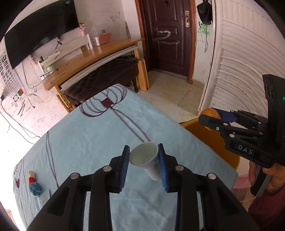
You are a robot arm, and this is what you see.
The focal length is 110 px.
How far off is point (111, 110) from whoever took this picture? About 25 cm
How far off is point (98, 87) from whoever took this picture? About 90 cm
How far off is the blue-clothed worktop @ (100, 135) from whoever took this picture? About 21 cm
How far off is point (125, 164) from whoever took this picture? About 9 cm
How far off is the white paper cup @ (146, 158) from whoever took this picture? About 11 cm
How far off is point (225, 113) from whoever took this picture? About 16 cm
